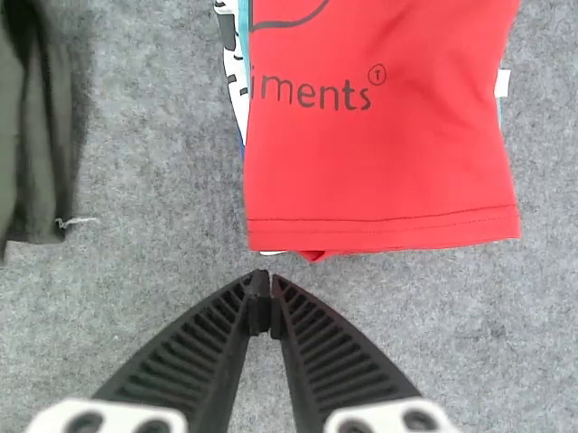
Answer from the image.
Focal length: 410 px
| the spot at (71,113) camera depth | 25.4 cm |
| nearer item, the spot at (325,182) vs the spot at (216,379) | the spot at (216,379) |
| nearest to cam (the spot at (518,44)|the spot at (108,166)) | the spot at (108,166) |
| depth at the spot at (432,238) | 22.2 cm |
| the spot at (132,129) distance from viewpoint | 26.1 cm |
